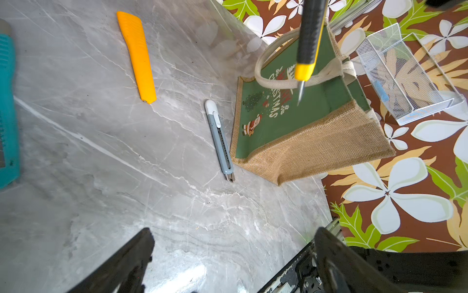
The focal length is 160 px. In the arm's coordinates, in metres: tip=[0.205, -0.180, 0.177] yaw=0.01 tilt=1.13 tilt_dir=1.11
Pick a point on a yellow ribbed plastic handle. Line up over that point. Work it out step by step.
Yellow ribbed plastic handle: pixel (130, 25)
Where the gripper would land: (139, 235)
Offset right in the image ≈ -0.087 m
Offset up in the image ≈ 0.278 m
Image right, in the arm's axes = (cos(yaw), sin(yaw)) = (cos(0.01), sin(0.01)) = (1.000, 0.010)
Image up, in the arm's axes = (-sin(yaw), cos(yaw)) = (-0.010, 1.000)
Move = offset right × image right + offset up × image up = -0.087 × (1.000, 0.010) + 0.278 × (-0.010, 1.000) = (-0.090, 0.277) m
Goal = tip + move = (0.205, -0.180) + (-0.090, 0.277) = (0.115, 0.097) m
Length of the move = √((-0.090)² + 0.277²) = 0.291 m
Already lined up (within 0.02 m)? 0.291 ≥ 0.02, so no
